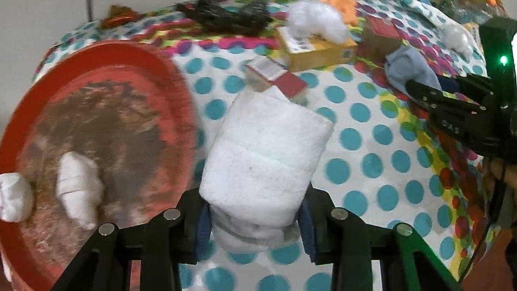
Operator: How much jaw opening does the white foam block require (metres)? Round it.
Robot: 0.04
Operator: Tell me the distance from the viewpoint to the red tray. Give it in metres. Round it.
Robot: 0.20
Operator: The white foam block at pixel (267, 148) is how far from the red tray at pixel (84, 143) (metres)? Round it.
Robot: 0.24
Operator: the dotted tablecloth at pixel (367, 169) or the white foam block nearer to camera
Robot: white foam block
